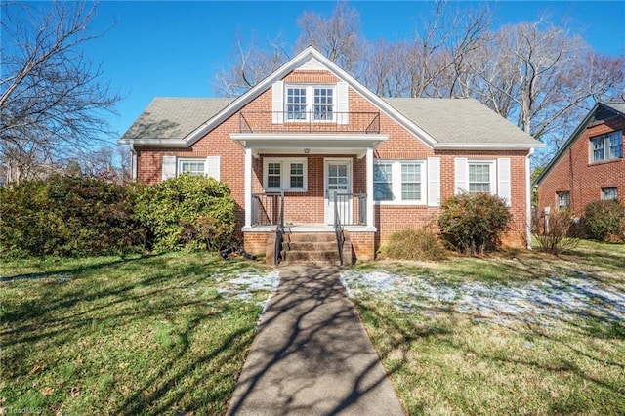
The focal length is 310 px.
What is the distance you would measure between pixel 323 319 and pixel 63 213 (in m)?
7.58

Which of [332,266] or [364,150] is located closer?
[332,266]

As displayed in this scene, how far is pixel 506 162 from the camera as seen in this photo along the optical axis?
444 inches

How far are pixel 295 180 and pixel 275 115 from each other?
2.36m

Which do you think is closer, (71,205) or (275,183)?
(71,205)

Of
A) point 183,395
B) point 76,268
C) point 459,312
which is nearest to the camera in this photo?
point 183,395

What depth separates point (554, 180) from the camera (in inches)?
757

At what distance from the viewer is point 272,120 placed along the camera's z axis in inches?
436

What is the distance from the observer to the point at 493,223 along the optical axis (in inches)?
377

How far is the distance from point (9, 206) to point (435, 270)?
10.3 m

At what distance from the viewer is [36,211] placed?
25.6 feet

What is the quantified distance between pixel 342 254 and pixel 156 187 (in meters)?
5.59

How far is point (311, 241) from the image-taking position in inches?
352

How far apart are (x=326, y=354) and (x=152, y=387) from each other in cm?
167

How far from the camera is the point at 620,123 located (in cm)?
1472

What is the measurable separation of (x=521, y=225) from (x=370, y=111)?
6842 mm

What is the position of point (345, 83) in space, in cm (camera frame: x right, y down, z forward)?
(116, -440, 1112)

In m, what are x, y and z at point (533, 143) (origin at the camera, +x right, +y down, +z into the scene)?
(7.75, -2.28, 11.02)

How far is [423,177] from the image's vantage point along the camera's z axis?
36.6ft

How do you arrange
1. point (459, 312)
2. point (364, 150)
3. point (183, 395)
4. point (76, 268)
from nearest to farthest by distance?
point (183, 395), point (459, 312), point (76, 268), point (364, 150)

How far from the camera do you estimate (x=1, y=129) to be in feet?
33.9

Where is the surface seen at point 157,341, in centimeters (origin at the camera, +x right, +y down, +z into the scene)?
(-173, 149, 352)

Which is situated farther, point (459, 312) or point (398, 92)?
point (398, 92)
